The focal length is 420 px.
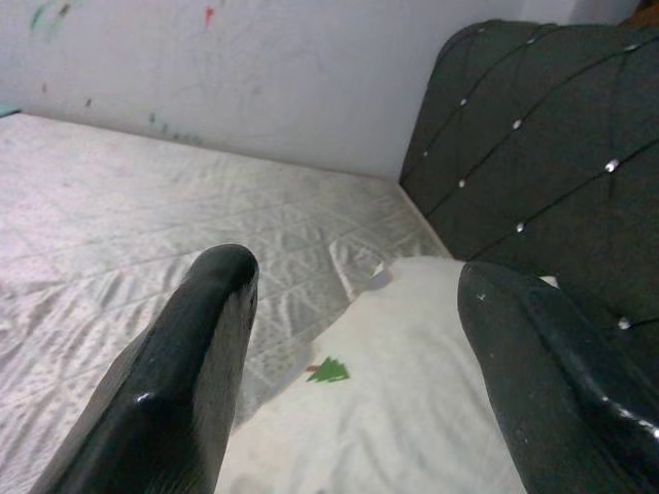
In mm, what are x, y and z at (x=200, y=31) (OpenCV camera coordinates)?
(-399, -641, 1237)

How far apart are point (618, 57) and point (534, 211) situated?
28.3 centimetres

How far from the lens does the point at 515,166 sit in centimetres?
87.4

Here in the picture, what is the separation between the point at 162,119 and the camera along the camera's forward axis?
4.387 feet

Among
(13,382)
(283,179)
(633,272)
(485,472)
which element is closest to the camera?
(485,472)

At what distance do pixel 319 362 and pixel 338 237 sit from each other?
570 millimetres

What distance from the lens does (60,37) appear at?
120.7cm

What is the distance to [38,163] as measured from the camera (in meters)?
0.994

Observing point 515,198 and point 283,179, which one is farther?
point 283,179

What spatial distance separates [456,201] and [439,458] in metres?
0.816

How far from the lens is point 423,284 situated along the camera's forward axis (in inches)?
23.83

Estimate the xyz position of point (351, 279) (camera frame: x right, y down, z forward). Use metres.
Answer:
(0.036, 0.068, 0.872)

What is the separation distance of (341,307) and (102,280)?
0.410m

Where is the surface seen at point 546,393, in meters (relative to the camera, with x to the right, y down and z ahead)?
(0.034, 0.024, 0.067)

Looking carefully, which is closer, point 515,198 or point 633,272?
point 633,272

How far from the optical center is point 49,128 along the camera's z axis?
3.950 feet

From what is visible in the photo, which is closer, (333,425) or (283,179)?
(333,425)

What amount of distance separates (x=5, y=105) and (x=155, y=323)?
1.587 metres

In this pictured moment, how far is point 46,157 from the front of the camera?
1.032m

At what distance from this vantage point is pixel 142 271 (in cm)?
72.9

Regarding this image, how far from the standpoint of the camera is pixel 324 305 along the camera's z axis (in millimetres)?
771

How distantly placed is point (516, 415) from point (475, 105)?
1.101m

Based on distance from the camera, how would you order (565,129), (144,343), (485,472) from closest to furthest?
(144,343)
(485,472)
(565,129)
